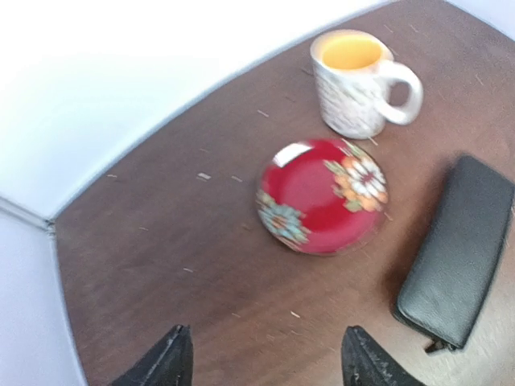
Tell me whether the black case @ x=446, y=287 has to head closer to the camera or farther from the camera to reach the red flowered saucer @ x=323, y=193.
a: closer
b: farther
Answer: b
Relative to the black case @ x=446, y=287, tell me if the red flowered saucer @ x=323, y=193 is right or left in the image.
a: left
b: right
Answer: a
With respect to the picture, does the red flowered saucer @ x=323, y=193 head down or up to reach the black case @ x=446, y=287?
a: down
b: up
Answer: a
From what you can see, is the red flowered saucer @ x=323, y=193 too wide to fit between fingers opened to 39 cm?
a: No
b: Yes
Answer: a
